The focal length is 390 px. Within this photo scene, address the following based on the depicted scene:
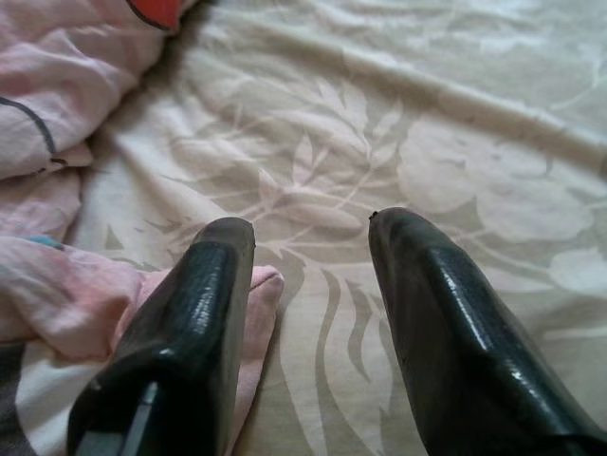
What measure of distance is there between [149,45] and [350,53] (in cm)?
15.3

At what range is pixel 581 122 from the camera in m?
0.223

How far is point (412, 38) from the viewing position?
0.958 feet

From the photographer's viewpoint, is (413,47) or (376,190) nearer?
(376,190)

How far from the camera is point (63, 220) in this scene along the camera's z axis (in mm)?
215

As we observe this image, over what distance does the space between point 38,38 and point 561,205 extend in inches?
12.27

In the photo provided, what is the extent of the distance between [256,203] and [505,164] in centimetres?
14.4

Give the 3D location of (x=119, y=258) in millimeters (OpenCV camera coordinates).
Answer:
(-99, 19, 212)

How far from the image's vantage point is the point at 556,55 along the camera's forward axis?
0.853 ft

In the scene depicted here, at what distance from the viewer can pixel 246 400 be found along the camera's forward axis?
15.9 centimetres

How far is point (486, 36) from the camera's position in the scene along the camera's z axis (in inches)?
11.10

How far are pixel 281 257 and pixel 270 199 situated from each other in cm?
4.0

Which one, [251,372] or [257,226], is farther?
[257,226]

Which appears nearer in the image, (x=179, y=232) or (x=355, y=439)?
(x=355, y=439)

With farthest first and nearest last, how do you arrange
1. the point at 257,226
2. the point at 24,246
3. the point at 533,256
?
the point at 257,226
the point at 533,256
the point at 24,246

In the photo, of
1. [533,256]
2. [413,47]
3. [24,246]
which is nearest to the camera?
[24,246]

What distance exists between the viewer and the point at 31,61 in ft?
0.724

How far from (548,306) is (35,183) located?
0.872ft

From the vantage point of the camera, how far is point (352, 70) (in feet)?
0.909

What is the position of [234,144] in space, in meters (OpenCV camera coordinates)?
(-0.042, -0.053, 0.253)

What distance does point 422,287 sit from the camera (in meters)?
0.068

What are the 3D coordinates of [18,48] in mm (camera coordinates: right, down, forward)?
(-161, -102, 221)

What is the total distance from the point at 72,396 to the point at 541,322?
7.87 inches
